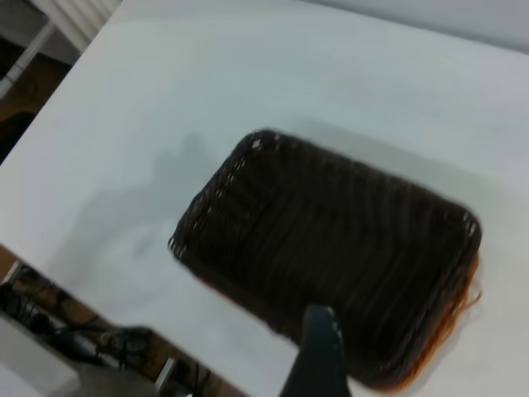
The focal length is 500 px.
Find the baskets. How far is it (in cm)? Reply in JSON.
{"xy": [331, 247], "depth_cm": 64.0}
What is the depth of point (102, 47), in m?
0.997
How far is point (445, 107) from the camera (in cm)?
70.6
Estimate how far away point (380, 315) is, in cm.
58.6
